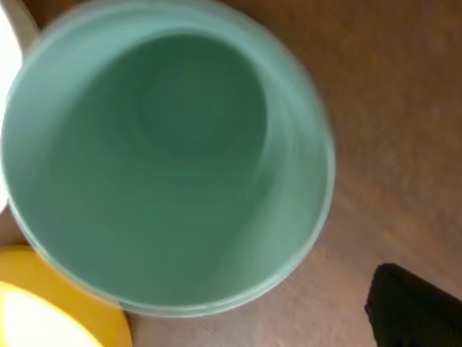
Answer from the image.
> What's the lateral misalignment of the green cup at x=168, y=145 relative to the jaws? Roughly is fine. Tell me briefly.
Close to 5 millimeters to the left.
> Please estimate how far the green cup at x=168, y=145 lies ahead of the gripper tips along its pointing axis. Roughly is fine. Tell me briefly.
I'd say 90 millimeters.
